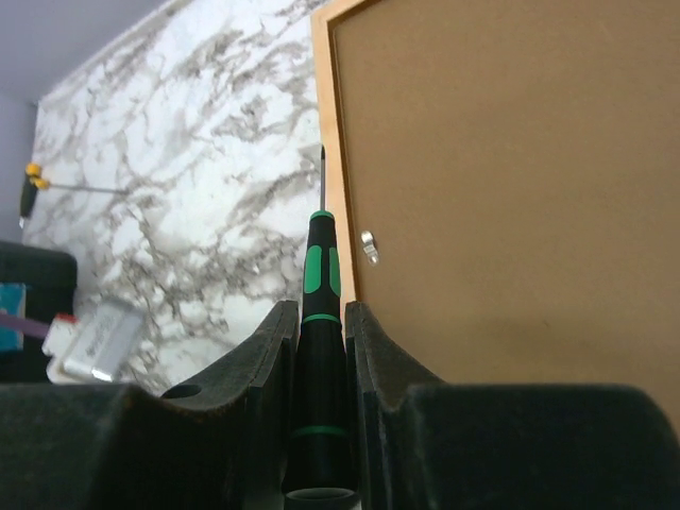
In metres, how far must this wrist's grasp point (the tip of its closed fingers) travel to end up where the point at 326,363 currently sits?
0.06

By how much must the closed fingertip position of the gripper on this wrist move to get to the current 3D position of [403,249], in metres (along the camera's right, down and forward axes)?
(0.044, -0.025, 0.117)

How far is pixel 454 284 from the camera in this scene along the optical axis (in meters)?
0.24

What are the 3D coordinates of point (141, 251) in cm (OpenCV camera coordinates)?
(-21.1, -0.6, 43.6)

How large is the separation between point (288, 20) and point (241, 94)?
0.08 metres

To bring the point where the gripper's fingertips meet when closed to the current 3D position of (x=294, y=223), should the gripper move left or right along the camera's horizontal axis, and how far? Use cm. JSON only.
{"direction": "left", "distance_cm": 3.2}

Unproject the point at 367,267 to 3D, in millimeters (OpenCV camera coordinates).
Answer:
(16, 7, 278)

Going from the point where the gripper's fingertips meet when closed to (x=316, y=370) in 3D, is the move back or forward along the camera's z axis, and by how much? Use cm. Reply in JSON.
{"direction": "back", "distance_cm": 5.6}

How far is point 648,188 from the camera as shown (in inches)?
7.91

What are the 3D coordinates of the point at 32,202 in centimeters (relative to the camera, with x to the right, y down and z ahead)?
(-44.5, -7.9, 59.1)

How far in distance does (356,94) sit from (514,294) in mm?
181

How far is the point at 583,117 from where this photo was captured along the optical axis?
0.22m

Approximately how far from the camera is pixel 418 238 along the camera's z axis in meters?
0.26

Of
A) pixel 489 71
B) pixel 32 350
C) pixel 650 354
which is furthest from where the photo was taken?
pixel 32 350

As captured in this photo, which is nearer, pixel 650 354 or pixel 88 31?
pixel 650 354

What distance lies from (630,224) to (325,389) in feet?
0.65

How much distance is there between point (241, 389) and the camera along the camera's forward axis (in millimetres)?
73

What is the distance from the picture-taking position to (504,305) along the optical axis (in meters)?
0.23

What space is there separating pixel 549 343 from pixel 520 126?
122 millimetres

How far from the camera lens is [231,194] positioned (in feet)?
1.23

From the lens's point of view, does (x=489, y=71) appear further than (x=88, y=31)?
No

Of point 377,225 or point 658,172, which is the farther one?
point 377,225

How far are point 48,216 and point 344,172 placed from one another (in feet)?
1.59

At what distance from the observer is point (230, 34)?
0.41 metres

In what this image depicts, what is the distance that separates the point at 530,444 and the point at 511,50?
0.891ft

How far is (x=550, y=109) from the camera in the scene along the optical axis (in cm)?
23.1

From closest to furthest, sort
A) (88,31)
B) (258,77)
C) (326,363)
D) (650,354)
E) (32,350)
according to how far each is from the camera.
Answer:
(326,363) < (650,354) < (258,77) < (32,350) < (88,31)
